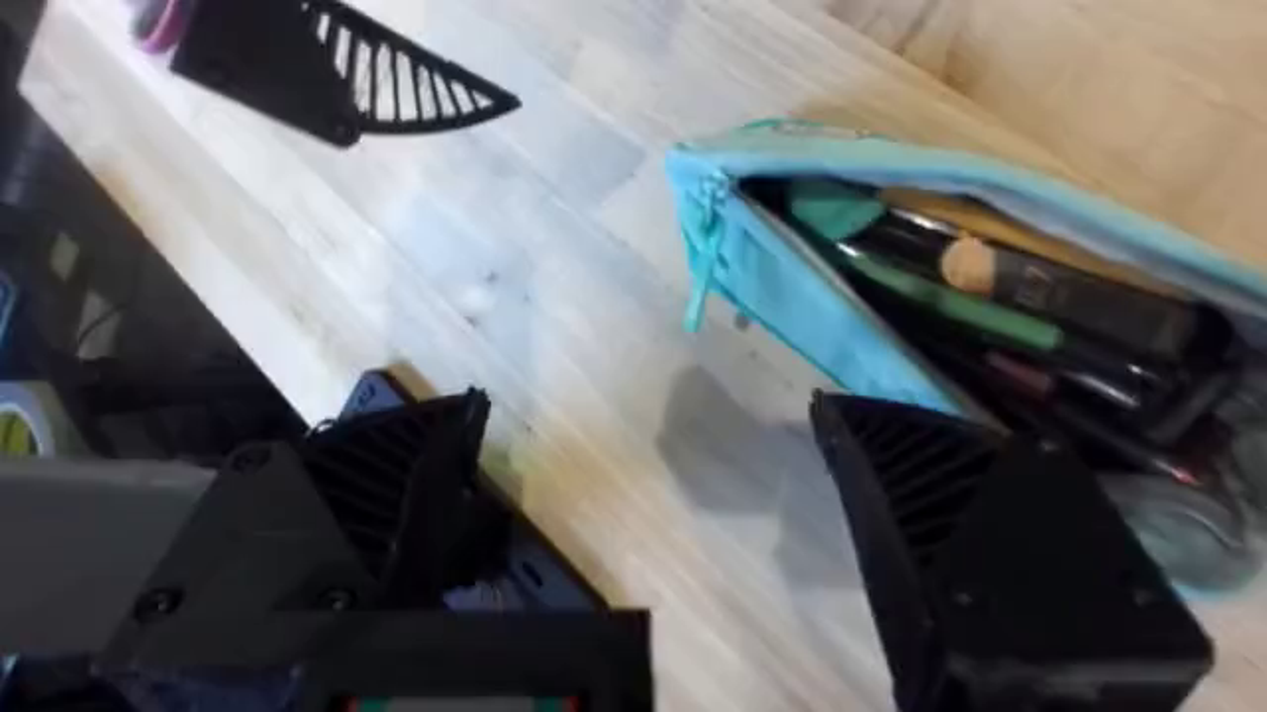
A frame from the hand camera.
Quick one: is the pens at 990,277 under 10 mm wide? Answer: No.
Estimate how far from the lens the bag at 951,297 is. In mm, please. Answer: Approximately 274 mm.
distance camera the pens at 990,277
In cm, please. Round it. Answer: Approximately 27 cm.
